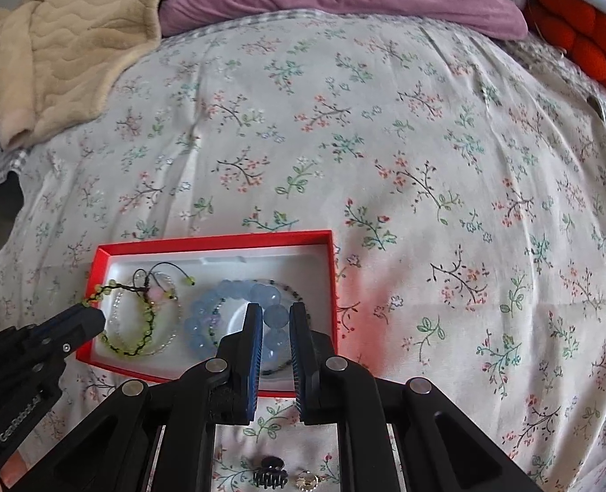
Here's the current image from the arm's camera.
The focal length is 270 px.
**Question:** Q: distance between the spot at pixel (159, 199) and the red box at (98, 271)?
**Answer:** 10.5 cm

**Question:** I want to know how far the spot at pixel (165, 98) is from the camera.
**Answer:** 29.4 cm

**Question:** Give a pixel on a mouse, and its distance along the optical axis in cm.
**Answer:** Mouse not visible

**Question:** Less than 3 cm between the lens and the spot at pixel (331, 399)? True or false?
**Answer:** False

